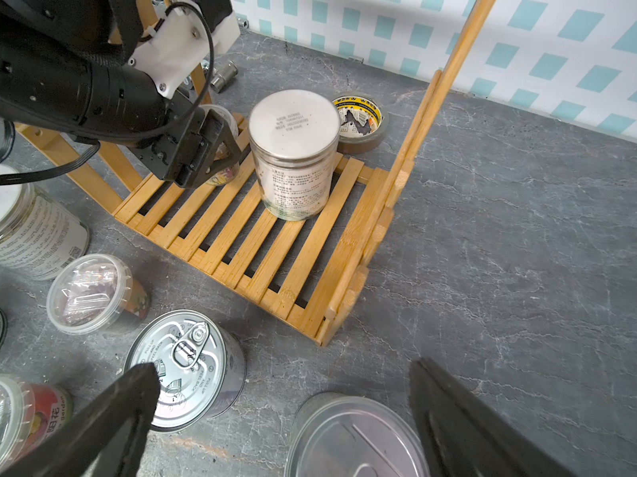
Query: What's the approach-axis offset to the tin at 352,433 from the fingertips?
Result: 0.8 inches
Query: Determine whether the tin at 352,433 is positioned to the right of the gripper in the frame.
[a] No
[b] Yes
Result: b
